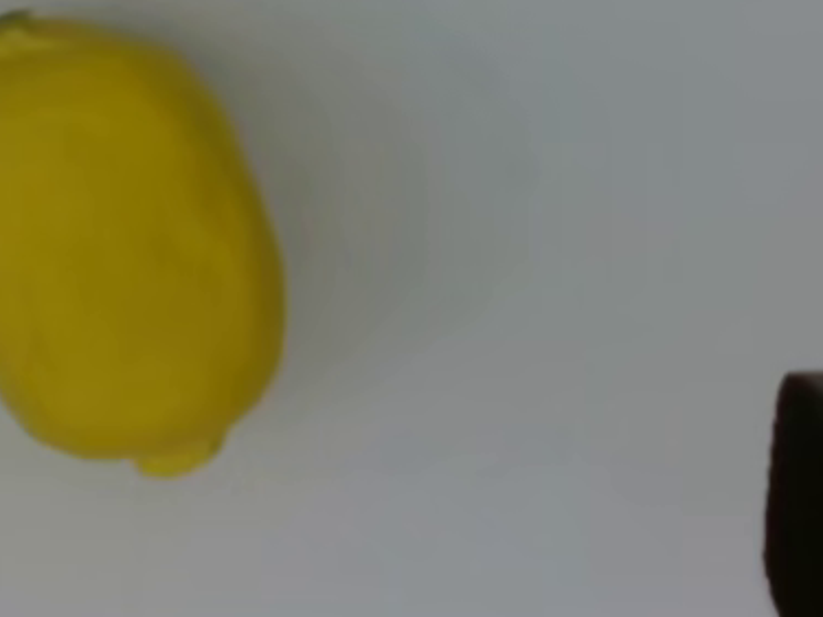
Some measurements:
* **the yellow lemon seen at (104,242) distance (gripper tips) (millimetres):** 111
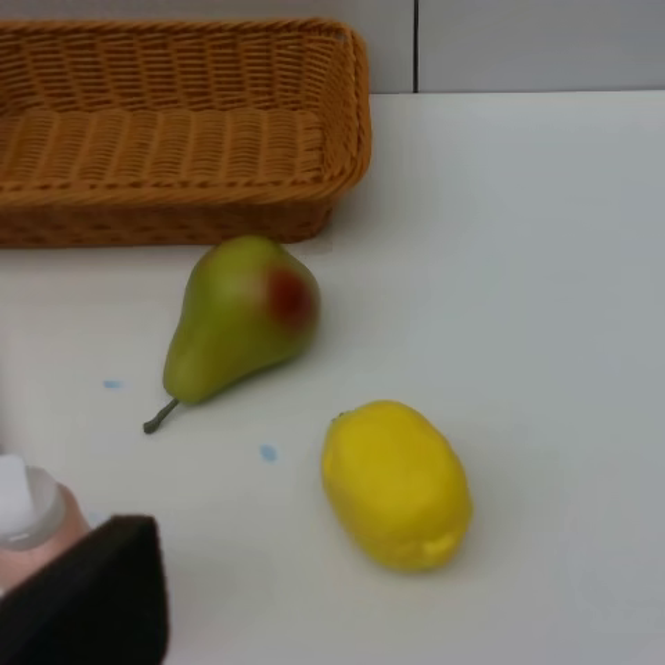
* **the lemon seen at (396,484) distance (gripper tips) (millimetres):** 246
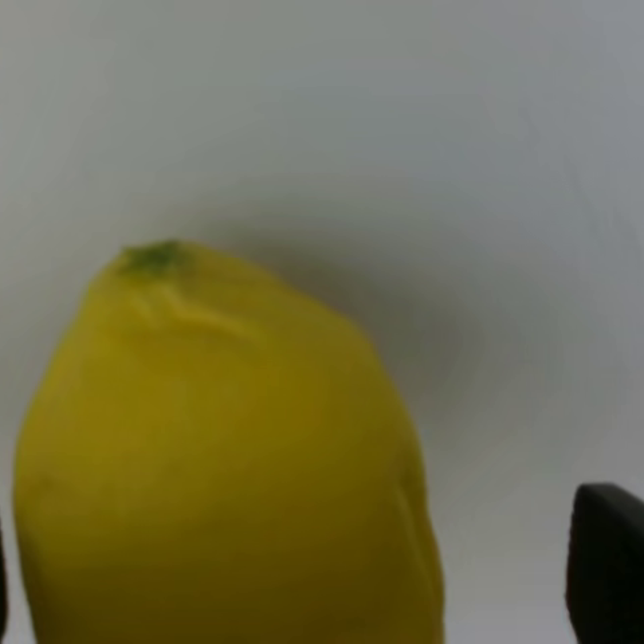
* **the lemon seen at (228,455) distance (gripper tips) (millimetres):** 25
